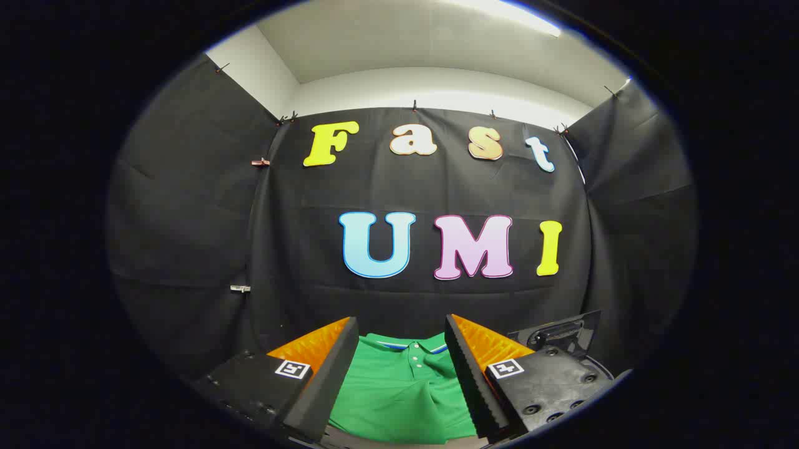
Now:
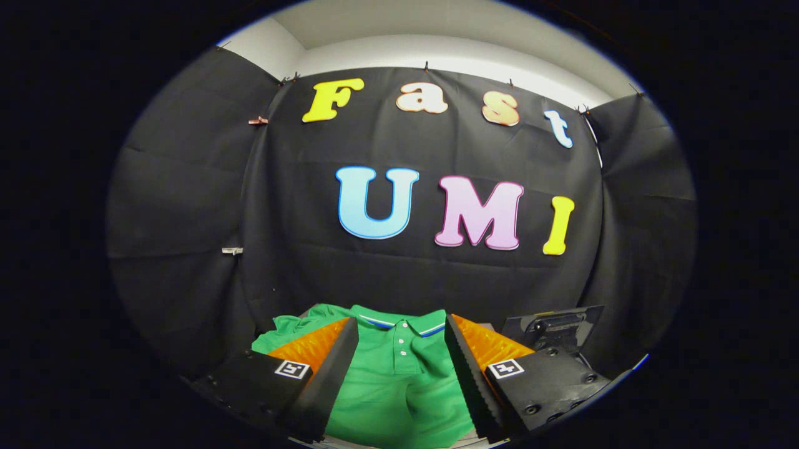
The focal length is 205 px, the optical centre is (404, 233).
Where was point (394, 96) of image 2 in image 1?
[387, 139]
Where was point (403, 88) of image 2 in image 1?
[395, 131]
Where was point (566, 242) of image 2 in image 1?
[558, 262]
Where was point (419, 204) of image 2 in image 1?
[417, 244]
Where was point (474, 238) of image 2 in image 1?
[470, 270]
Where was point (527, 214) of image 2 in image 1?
[517, 242]
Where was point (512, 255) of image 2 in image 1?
[508, 282]
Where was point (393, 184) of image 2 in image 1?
[392, 227]
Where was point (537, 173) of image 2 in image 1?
[524, 202]
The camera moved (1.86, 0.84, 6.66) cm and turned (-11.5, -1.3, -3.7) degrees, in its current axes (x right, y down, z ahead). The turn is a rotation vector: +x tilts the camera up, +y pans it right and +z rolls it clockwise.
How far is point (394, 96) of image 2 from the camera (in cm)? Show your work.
Same point in image 1: (387, 139)
Lens distortion: too large to triangulate
Estimated depth ≈ 70.9 cm
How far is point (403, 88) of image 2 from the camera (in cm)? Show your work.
Same point in image 1: (395, 131)
Lens distortion: too large to triangulate
Estimated depth ≈ 70.4 cm
